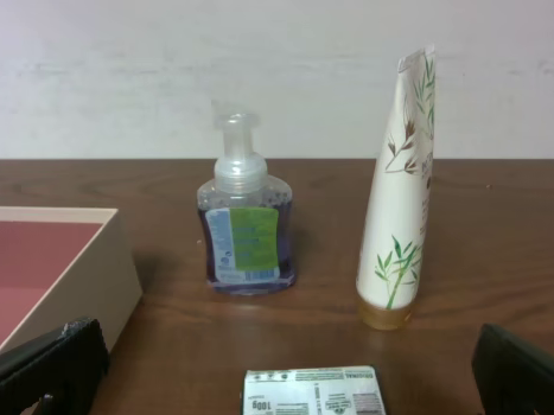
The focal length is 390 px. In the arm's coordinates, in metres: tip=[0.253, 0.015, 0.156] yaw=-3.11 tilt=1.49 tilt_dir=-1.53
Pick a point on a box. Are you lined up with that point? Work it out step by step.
Box: pixel (19, 268)
Where the gripper would land if it went straight down: below the picture
Offset right in the picture ≈ -0.255 m
Offset up in the picture ≈ 0.216 m
Picture right, in the arm's axes = (cos(yaw), sin(yaw)) = (cos(-3.11), sin(-3.11)) = (-1.000, -0.032)
Picture up, in the arm's axes = (-sin(yaw), cos(yaw)) = (0.032, -1.000)
Move = offset right * picture right + offset up * picture up = -0.255 * (-1.000, -0.032) + 0.216 * (0.032, -1.000) = (0.262, -0.208) m
Goal = tip + move = (0.253, 0.015) + (0.262, -0.208) = (0.515, -0.193) m
Distance to move = sqrt(0.262^2 + (-0.208)^2) = 0.335 m
Lined up (within 0.02 m)? 0.335 >= 0.02, so no
